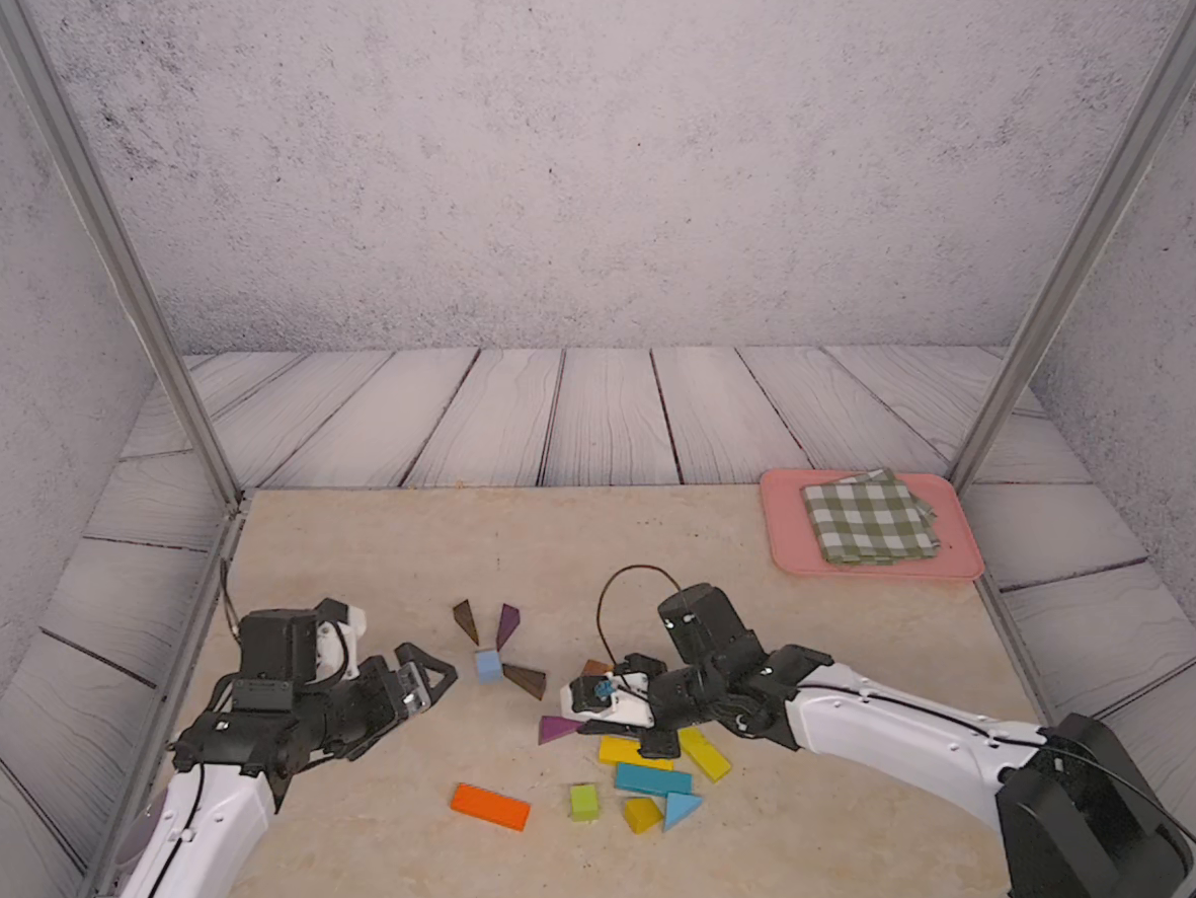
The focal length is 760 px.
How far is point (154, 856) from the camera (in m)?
0.483
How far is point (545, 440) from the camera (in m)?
1.204
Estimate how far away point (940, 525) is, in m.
1.179
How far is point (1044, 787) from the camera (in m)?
0.456
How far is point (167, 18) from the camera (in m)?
0.780
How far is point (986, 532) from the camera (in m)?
1.183
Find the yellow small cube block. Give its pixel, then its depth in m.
(642, 815), 0.874 m
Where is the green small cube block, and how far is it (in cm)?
(584, 801), 88.0 cm
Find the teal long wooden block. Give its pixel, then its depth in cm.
(635, 778), 91.9 cm
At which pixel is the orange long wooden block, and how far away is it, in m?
(468, 801), 0.915 m
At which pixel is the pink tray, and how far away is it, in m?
(788, 518), 1.199 m
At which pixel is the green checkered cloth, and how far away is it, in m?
(866, 517), 1.180 m
